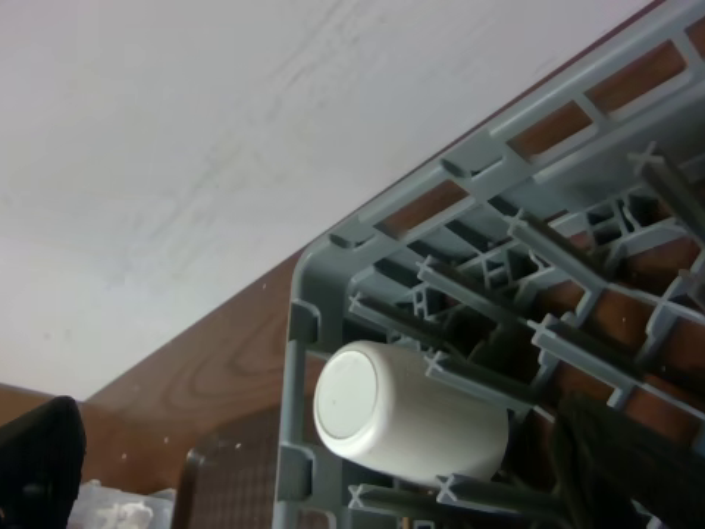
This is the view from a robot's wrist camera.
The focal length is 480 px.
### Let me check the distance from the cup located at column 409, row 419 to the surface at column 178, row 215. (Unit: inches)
Roughly 14.9 in in a straight line.

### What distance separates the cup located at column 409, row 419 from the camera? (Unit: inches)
About 8.7 in.

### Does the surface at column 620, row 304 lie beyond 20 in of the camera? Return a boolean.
False

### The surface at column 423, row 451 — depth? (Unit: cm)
Around 22.7 cm.

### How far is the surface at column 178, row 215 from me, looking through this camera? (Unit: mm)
It's about 506 mm away.

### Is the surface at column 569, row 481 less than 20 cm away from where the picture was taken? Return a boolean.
True

